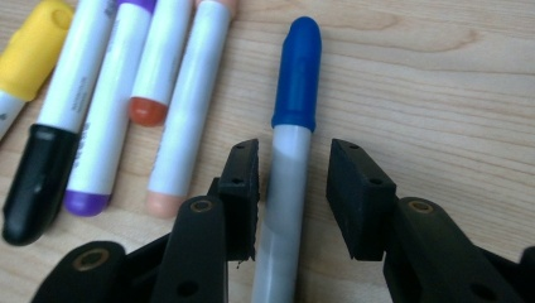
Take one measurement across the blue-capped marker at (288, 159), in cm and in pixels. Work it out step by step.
Real size ≈ 1.1 cm
Edge pixels: (272, 158), (306, 162)
Size in pixels = √((306 − 272)² + (162 − 158)²) = 34 px
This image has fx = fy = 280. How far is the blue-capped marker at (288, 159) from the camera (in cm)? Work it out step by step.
Distance = focal length × real size ÷ size in pixels = 280 × 1.1 ÷ 34 = 9.1 cm
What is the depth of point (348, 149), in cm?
8.4
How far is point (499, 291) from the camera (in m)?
0.045
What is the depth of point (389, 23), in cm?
12.2
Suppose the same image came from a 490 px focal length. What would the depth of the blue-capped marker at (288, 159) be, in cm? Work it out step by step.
Distance = focal length × real size ÷ size in pixels = 490 × 1.1 ÷ 34 = 15.9 cm
